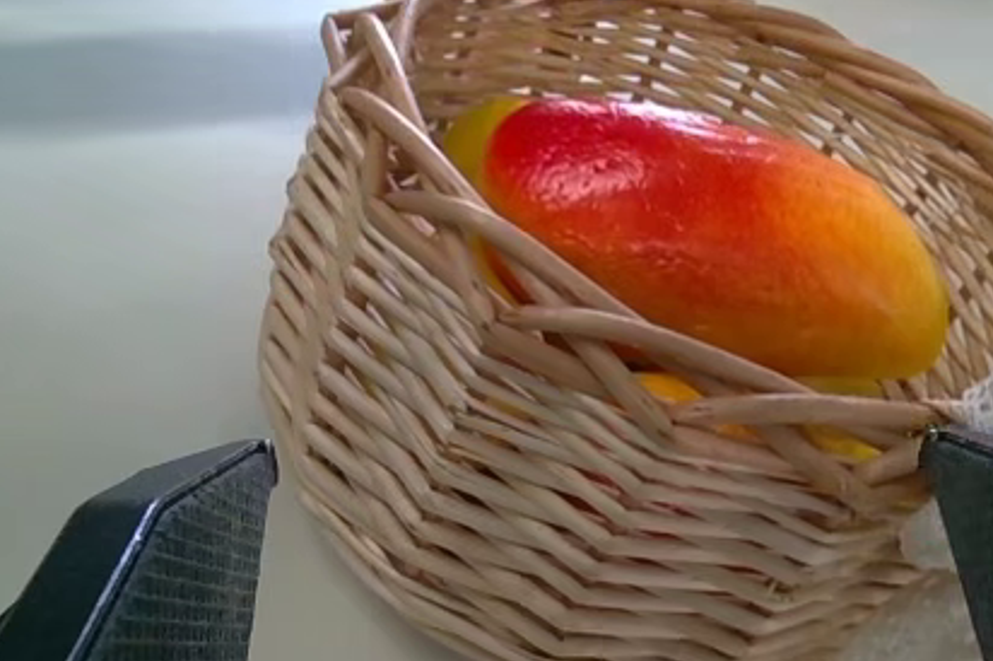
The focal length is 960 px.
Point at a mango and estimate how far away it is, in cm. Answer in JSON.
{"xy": [731, 235], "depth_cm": 19.8}
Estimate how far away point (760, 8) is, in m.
0.30
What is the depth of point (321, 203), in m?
0.20
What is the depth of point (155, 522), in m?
0.07
